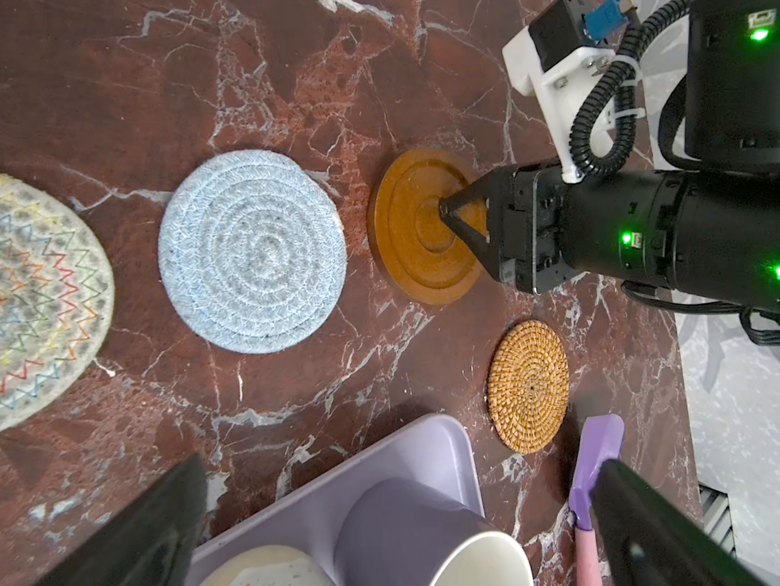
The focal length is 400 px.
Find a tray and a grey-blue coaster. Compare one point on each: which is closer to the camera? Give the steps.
Tray: at (426, 453), depth ≈ 29.2 cm
Grey-blue coaster: at (254, 255), depth ≈ 22.9 cm
Comparison: 22.9 < 29.2
Closer to the camera: grey-blue coaster
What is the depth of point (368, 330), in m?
0.275
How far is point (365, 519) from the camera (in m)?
0.243
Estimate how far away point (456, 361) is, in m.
0.317
